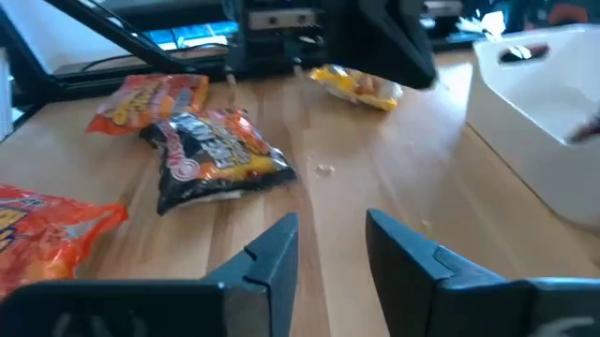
### Distance of point <533, 111> from the lens?
[A] 345 mm
[B] 642 mm
A

### Check the photo: how much farther is point <518, 16> than point <424, 241>?
[A] 1151 mm
[B] 1904 mm
B

### hey which is further back, point <571, 66> or point <431, 167>
[A] point <571, 66>
[B] point <431, 167>
A

